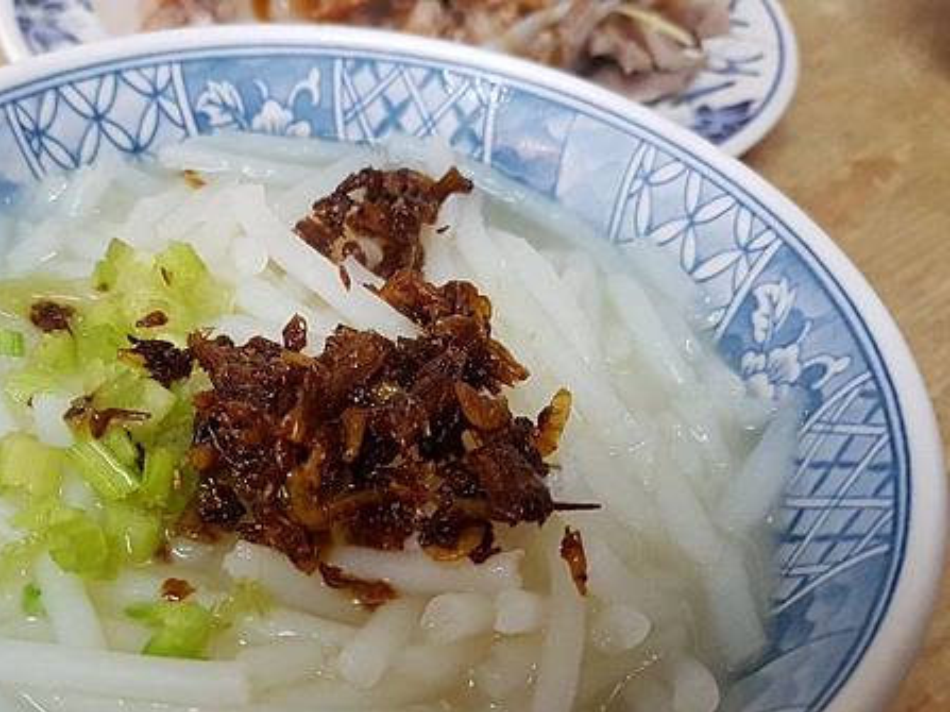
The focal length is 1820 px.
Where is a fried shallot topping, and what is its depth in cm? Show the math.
Pixel: (368, 436)
Edges: (190, 453), (534, 424)
Size in pixels = √((534 − 190)² + (453 − 424)²) = 345 px
True size ≈ 4.2 cm
Distance = focal length × true size ÷ size in pixels = 1820 × 4.2 ÷ 345 = 22.2 cm
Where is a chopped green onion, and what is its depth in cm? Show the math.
Pixel: (175, 628)
Edges: (128, 615), (213, 636)
Size in pixels = √((213 − 128)² + (636 − 615)²) = 88 px
True size ≈ 1.0 cm
Distance = focal length × true size ÷ size in pixels = 1820 × 1.0 ÷ 88 = 20.7 cm
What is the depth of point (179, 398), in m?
0.234
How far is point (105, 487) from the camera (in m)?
0.226
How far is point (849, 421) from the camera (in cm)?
23.5
